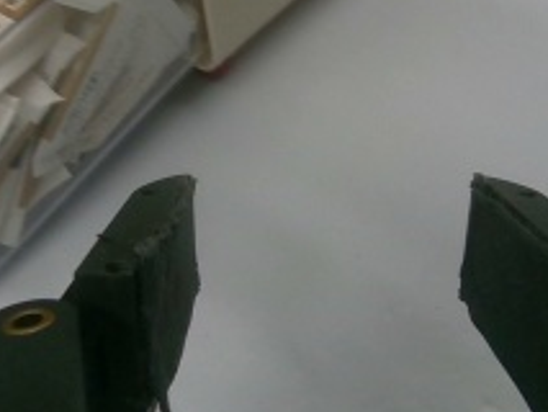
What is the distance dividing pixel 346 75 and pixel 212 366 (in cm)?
12.2

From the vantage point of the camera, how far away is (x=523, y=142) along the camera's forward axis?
0.20 meters

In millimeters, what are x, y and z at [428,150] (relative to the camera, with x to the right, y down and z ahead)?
(54, -19, 194)

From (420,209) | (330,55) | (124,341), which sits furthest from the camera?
(330,55)

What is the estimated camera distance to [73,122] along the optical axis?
16.1cm

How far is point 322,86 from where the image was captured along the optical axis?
0.705 ft

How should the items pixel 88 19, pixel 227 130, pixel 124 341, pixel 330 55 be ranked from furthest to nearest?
pixel 330 55 → pixel 227 130 → pixel 88 19 → pixel 124 341

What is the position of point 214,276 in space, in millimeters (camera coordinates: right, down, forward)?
(-18, 21, 170)

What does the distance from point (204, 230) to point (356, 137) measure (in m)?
0.06

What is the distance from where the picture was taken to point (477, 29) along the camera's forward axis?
231mm

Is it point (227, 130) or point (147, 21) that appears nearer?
point (147, 21)

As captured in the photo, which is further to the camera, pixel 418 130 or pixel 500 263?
pixel 418 130

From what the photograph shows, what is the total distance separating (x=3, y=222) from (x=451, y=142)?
147 mm

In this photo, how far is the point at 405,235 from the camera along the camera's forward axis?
17.5cm

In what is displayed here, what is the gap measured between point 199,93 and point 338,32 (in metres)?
0.07

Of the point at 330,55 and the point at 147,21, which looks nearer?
the point at 147,21

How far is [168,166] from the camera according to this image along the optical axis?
7.67 inches

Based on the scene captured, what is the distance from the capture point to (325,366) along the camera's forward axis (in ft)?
0.50

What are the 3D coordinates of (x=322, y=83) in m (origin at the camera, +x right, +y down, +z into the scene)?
(0.019, -0.048, 0.215)

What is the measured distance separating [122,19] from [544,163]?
5.68 inches

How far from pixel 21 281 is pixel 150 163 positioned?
0.06 m

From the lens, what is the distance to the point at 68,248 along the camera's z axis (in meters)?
0.18

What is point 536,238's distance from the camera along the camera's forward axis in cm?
7.9
